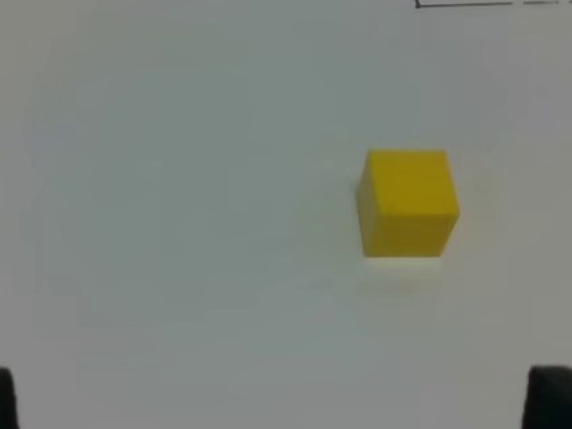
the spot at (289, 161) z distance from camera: 434 millimetres
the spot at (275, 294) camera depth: 387 millimetres
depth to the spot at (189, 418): 349 millimetres
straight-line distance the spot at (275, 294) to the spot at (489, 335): 99 millimetres
